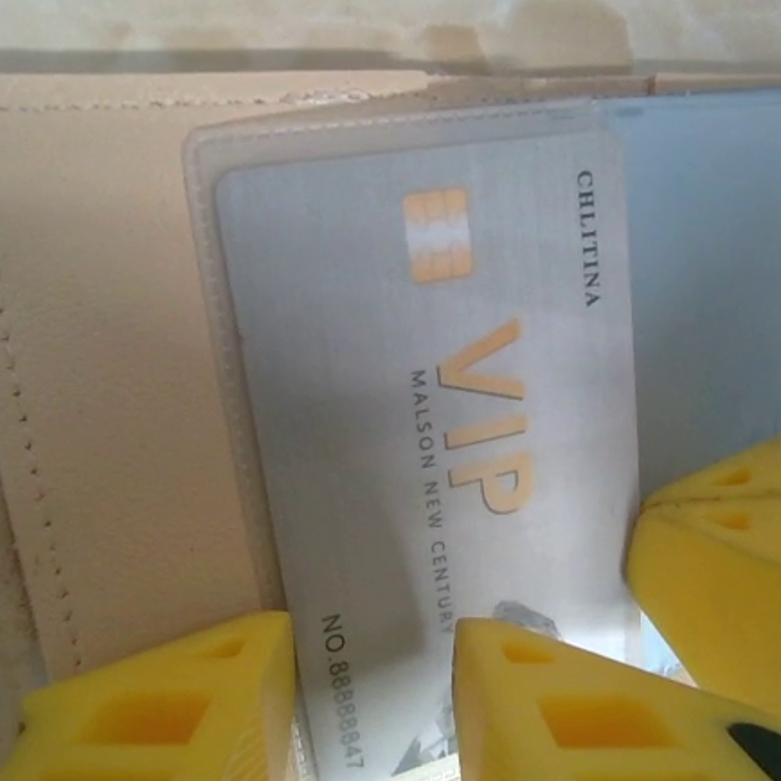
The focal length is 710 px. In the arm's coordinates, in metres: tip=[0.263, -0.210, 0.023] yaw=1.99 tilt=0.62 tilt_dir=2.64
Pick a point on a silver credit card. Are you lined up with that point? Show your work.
Silver credit card: at (418, 439)
Going straight down, the gripper lands at: (369, 644)
Offset right in the picture: about 0.007 m
Offset up in the picture: about 0.028 m
Picture right, in the arm's axes = (cos(yaw), sin(yaw)) = (cos(1.99), sin(1.99)) = (-0.407, 0.913)
Picture up, in the arm's axes = (-sin(yaw), cos(yaw)) = (-0.913, -0.407)
Move = offset right * picture right + offset up * picture up = 0.007 * (-0.407, 0.913) + 0.028 * (-0.913, -0.407) = (-0.028, -0.005) m
Target = tip + move = (0.263, -0.210) + (-0.028, -0.005) = (0.235, -0.215) m
Length of the move = sqrt((-0.028)^2 + (-0.005)^2) = 0.028 m
Lined up (within 0.02 m)? 0.028 >= 0.02, so no
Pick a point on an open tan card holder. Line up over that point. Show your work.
Open tan card holder: at (76, 314)
Going straight down, the gripper lands at: (369, 644)
Offset right in the picture: about -0.034 m
Offset up in the picture: about 0.044 m
Picture right, in the arm's axes = (cos(yaw), sin(yaw)) = (cos(1.99), sin(1.99)) = (-0.407, 0.913)
Picture up, in the arm's axes = (-sin(yaw), cos(yaw)) = (-0.913, -0.407)
Move = offset right * picture right + offset up * picture up = -0.034 * (-0.407, 0.913) + 0.044 * (-0.913, -0.407) = (-0.026, -0.049) m
Target = tip + move = (0.263, -0.210) + (-0.026, -0.049) = (0.237, -0.259) m
Length of the move = sqrt((-0.026)^2 + (-0.049)^2) = 0.055 m
Lined up before moving (within 0.02 m)? 0.055 >= 0.02, so no
